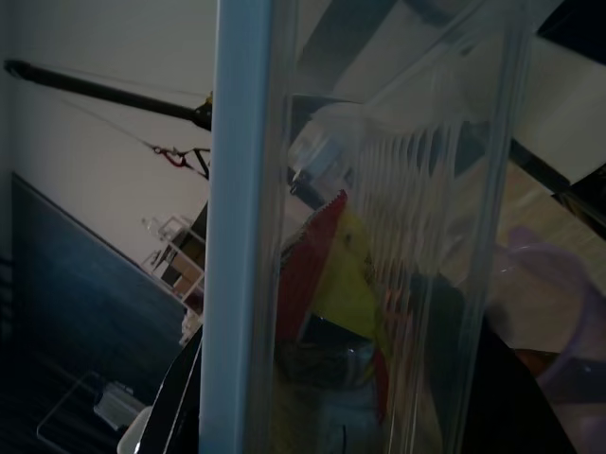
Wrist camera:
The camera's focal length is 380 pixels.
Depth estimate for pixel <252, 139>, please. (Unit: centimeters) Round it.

6 centimeters.

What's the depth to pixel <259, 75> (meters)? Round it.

0.06 meters.

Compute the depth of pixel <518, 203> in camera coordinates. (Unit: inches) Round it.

16 inches.

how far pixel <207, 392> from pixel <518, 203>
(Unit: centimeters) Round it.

43 centimeters.

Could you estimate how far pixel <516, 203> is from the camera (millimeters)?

406 millimeters.

